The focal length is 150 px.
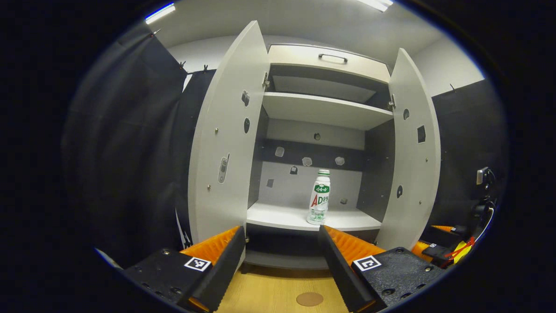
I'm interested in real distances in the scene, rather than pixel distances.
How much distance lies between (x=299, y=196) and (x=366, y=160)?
38.7 centimetres

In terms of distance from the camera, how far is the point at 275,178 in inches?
27.40

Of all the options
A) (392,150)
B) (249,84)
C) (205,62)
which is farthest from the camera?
(205,62)

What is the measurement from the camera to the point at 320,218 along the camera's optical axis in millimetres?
420

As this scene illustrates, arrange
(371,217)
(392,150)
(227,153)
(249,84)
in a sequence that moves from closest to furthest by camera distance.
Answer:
1. (227,153)
2. (249,84)
3. (392,150)
4. (371,217)

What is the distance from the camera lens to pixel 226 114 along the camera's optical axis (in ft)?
0.795

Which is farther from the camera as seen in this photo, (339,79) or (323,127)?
(323,127)

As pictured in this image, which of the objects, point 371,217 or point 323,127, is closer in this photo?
point 371,217

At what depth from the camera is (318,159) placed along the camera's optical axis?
0.699 meters

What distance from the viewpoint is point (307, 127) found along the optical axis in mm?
719

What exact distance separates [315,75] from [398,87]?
1.092 ft

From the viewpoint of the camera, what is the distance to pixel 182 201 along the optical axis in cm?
85.7

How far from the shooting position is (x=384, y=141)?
0.490 meters

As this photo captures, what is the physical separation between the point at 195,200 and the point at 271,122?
611mm

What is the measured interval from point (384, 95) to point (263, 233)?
0.901m

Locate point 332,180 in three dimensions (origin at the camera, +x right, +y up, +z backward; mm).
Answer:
(264, -131, -685)

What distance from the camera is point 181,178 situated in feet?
2.838

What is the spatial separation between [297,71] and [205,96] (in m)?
0.457

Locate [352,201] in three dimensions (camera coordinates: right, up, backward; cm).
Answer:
(37.9, -26.4, -66.9)

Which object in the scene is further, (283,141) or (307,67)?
(283,141)

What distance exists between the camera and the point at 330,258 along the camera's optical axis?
0.289 feet

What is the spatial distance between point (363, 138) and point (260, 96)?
582mm

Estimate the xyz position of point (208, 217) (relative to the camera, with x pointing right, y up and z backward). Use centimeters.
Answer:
(-11.5, -11.1, -20.7)
